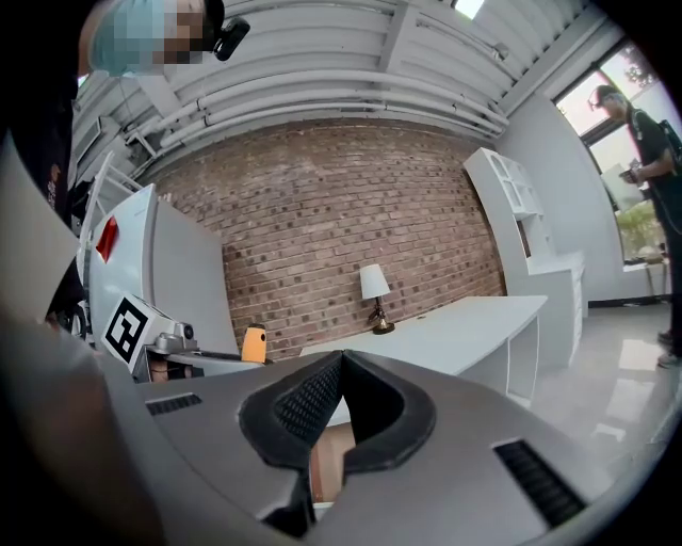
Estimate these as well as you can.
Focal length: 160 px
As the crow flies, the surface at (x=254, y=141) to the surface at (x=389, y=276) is 158.7 centimetres.
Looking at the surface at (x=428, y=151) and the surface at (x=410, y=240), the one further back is the surface at (x=428, y=151).
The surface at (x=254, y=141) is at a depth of 107.8 centimetres.
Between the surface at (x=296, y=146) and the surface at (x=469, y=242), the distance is 165.7 centimetres.
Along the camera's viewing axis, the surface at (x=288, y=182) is 104.8 centimetres out.
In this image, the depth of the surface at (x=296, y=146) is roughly 110.5 centimetres.
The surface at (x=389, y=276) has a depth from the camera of 104.0 centimetres.
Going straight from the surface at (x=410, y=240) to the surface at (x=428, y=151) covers 103.4 centimetres.
